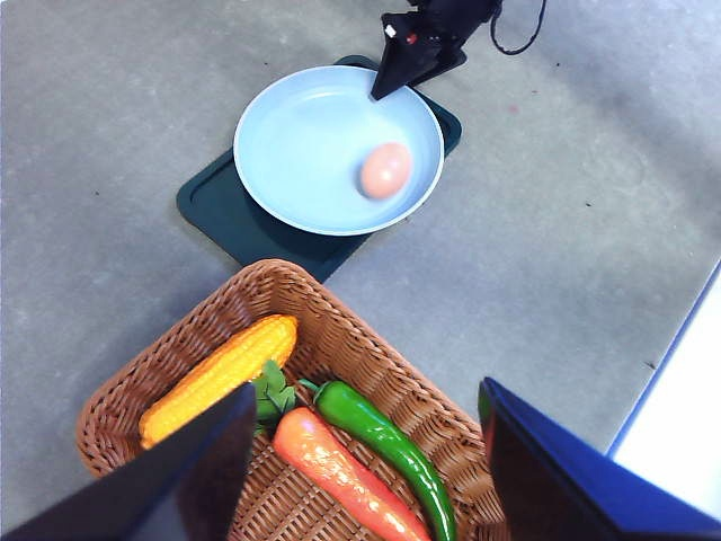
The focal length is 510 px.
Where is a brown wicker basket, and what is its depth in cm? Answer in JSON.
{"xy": [282, 506], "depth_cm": 38.1}
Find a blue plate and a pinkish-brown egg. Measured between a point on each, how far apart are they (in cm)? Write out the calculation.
Blue plate: at (306, 135), depth ~ 53.0 cm
Pinkish-brown egg: at (386, 168), depth ~ 48.2 cm
Difference in the image plane ~ 9.2 cm
Depth difference = 53.0 - 48.2 = 4.8 cm
Total distance = sqrt(difference in the image plane**2 + depth difference**2) = sqrt(9.2**2 + 4.8**2) = 10.4 cm
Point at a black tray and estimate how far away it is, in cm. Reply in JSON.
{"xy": [214, 202], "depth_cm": 49.4}
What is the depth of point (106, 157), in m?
0.515
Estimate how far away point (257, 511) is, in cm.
37.9
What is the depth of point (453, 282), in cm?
47.4
